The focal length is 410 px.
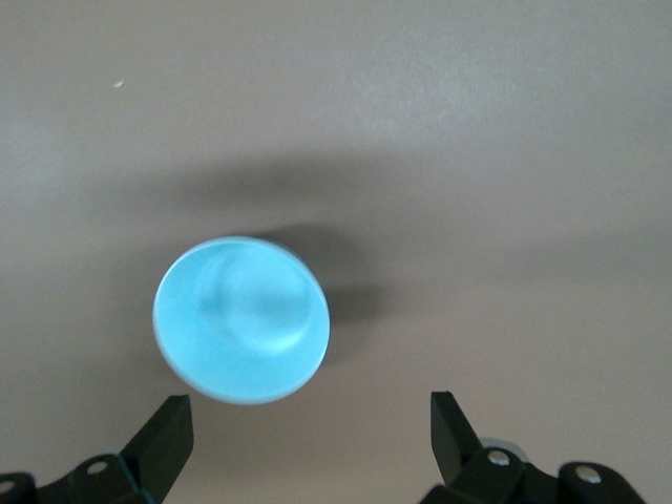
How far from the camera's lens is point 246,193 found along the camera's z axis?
29.4 centimetres

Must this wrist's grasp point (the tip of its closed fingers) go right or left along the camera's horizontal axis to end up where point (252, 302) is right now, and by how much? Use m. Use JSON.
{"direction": "left", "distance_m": 0.056}

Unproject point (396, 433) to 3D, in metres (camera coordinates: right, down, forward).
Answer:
(0.049, 0.153, 0.346)

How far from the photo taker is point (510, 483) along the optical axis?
94 mm

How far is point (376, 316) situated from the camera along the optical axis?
1.039ft

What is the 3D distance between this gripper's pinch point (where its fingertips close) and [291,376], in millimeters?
134

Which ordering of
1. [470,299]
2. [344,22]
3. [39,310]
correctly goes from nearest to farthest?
[344,22] < [470,299] < [39,310]

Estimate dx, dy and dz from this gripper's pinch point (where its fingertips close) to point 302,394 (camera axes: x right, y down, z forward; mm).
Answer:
(-19, 58, 176)

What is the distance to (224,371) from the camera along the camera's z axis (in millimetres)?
305

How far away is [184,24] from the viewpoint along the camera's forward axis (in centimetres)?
26.5

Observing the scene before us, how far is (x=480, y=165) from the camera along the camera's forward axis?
280 mm

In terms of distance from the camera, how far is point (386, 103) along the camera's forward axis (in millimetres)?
272

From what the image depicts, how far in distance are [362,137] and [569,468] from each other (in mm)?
228

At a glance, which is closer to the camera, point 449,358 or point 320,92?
point 320,92

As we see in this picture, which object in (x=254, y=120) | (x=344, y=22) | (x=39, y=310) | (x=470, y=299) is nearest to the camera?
(x=344, y=22)

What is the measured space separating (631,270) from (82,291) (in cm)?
42.2

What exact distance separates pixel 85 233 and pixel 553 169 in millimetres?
346

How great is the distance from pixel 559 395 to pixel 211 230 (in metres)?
0.306

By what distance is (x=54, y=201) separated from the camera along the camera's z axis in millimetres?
303

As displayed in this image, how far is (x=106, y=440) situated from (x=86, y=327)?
113 mm

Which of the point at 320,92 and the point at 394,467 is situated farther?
the point at 394,467

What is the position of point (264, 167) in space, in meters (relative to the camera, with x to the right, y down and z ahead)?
(-0.053, -0.061, 0.288)

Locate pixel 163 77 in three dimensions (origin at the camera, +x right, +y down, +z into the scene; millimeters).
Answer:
(-119, -120, 274)

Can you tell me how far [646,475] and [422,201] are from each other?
30.9 cm

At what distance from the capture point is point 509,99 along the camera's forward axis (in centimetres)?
26.7

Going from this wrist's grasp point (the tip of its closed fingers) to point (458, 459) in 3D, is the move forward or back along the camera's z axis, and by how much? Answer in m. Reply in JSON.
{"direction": "back", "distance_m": 0.050}
